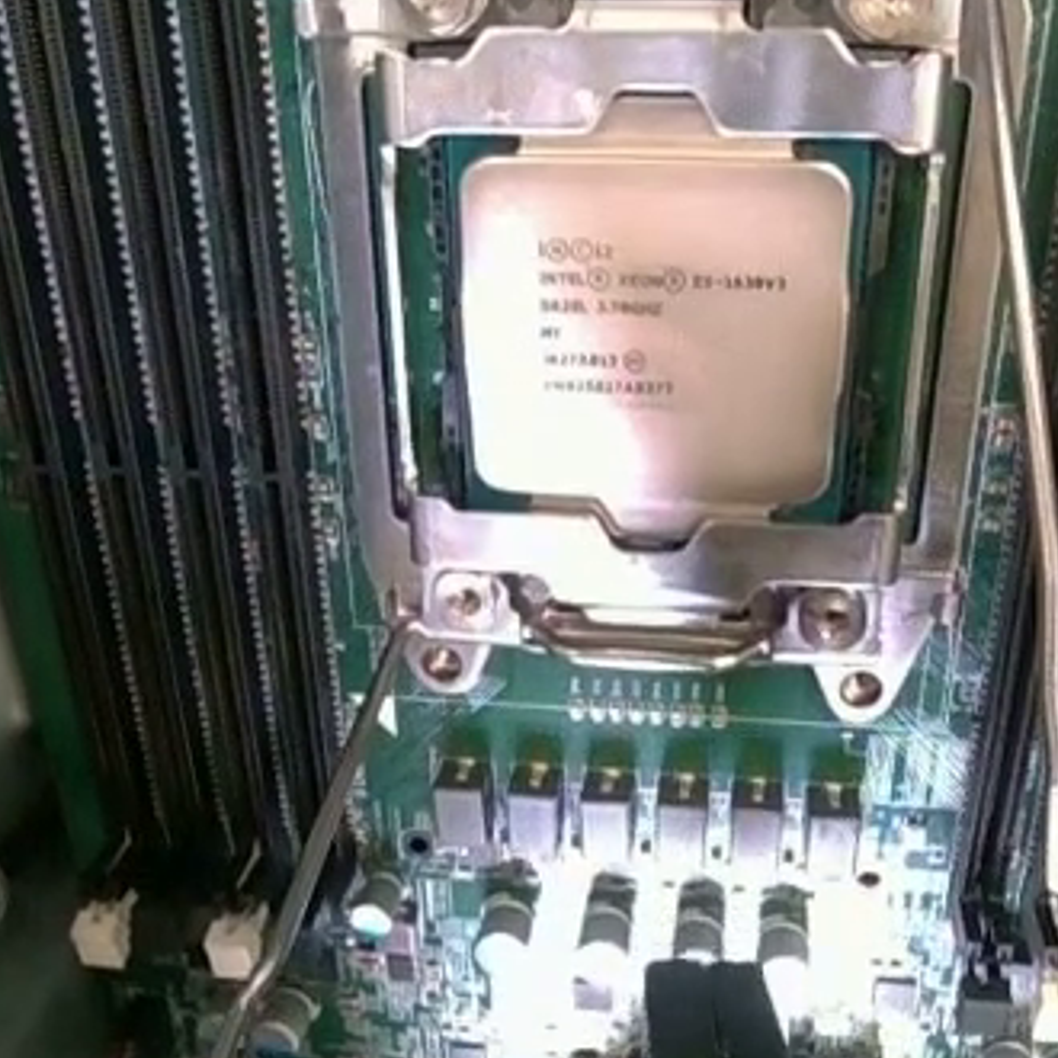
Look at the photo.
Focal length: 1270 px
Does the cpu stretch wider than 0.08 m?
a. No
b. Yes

a

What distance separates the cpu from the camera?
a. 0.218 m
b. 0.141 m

b

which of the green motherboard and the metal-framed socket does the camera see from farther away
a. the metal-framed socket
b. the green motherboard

b

